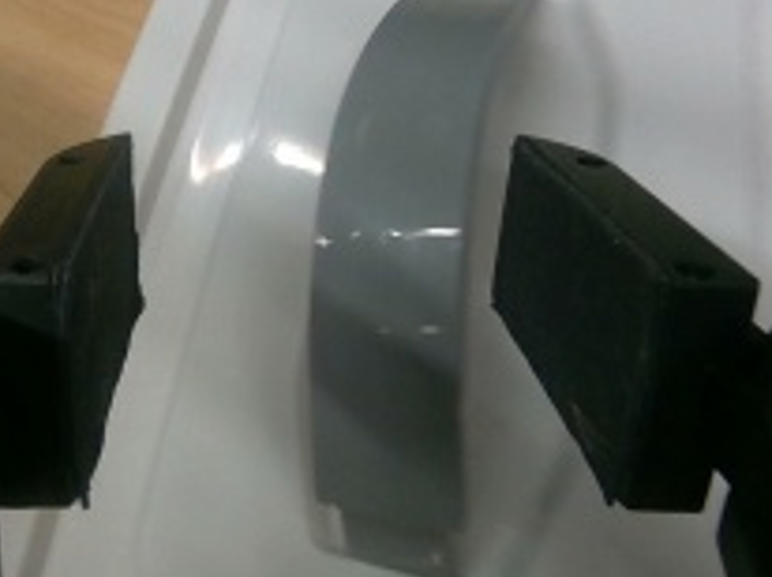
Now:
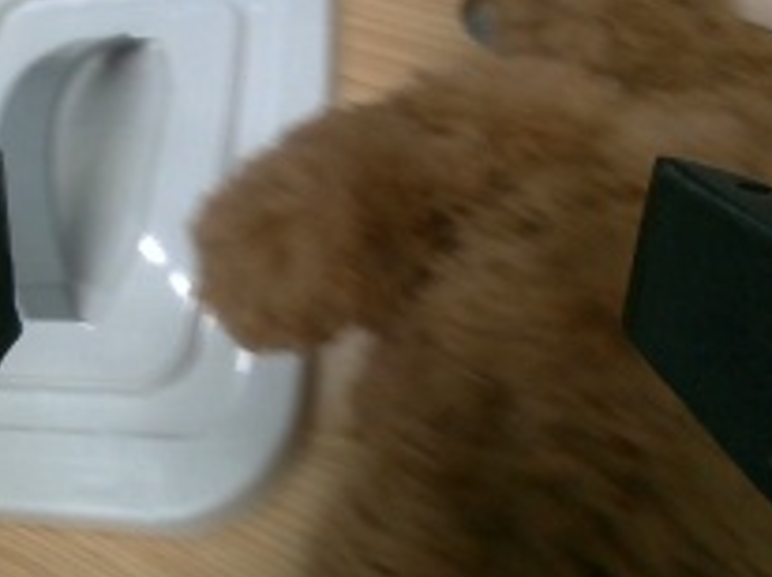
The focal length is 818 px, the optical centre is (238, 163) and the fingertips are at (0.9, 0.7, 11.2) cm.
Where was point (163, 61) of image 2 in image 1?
[580, 28]
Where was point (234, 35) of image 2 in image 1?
out of view
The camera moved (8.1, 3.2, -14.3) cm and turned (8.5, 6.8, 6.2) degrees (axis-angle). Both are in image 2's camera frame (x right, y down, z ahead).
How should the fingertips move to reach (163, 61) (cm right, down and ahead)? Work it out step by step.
Same point in image 1: (580, 28)
Lens distortion: small
Without the rotation = (580, 28) rotated by (-8.5, -6.8, -6.2) degrees = (457, 124)
Parallax in x = 457 - 163 = 294 px
Pixels from centre = 457 - 238 = 219 px
Depth = (focal length × move right - pixels from centre × move ahead) / parallax = (818 × 8.1 - 219 × (-14.3)) / 294 = (6625.8 - (-3131.7)) / 294 = 9757.5 / 294 = 33.2 cm
Right of the camera = (x - centre x) × depth / focal length = (163 - 238) × 33.2 / 818 = -3.0 cm
Down from the camera = (y - centre y) × depth / focal length = (61 - 163) × 33.2 / 818 = -4.1 cm
From the fingertips = (right, down, depth) - fingertips = (-3.0, -4.1, 33.2) - (0.9, 0.7, 11.2) = (-3.9, -4.8, 22.0) cm
Would closing now pinch that exact spot? no
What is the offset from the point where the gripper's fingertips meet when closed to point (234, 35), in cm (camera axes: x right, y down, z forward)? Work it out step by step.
Same point in image 1: out of view, so can't triangulate
Estimated depth ≈ 32.8 cm
Right of the camera = (x - centre x) × depth / focal length = (234 - 238) × 32.8 / 818 = -0.2 cm
Down from the camera = (y - centre y) × depth / focal length = (35 - 163) × 32.8 / 818 = -5.1 cm
From the fingertips = (right, down, depth) - fingertips = (-0.2, -5.1, 32.8) - (0.9, 0.7, 11.2) = (-1.1, -5.8, 21.6) cm
Would closing now pinch that exact spot? no
